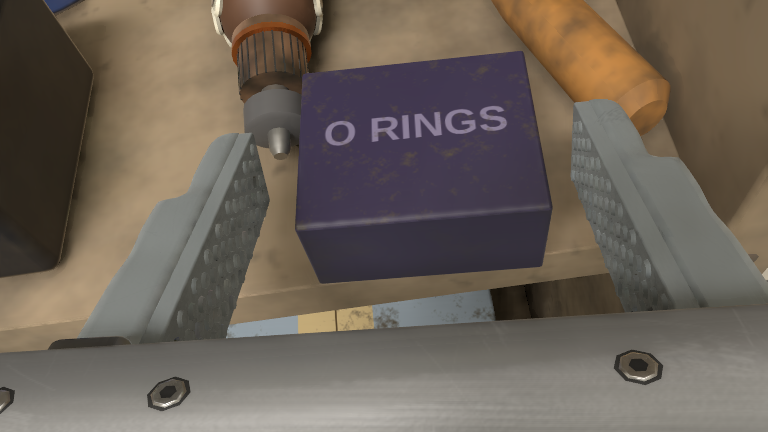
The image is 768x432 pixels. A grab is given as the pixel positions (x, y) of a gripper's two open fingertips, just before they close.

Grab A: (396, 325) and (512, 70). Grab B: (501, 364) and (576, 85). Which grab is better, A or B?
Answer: A

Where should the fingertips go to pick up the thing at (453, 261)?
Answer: [[278, 195], [573, 172]]

